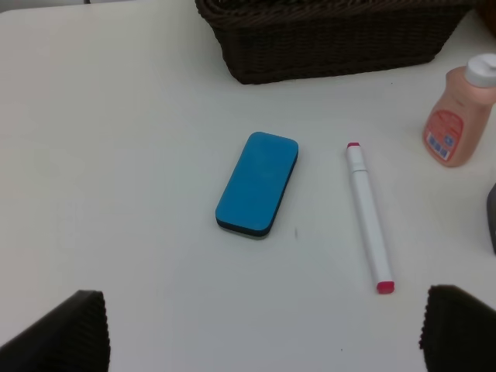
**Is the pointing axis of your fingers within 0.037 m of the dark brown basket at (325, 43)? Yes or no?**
No

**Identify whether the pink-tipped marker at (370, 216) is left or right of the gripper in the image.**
right

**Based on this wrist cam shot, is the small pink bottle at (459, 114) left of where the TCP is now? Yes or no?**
No

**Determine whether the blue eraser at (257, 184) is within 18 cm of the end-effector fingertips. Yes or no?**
No

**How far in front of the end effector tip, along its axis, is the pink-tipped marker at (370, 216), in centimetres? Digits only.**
26.0

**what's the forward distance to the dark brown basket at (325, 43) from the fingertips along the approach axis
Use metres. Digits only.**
0.384

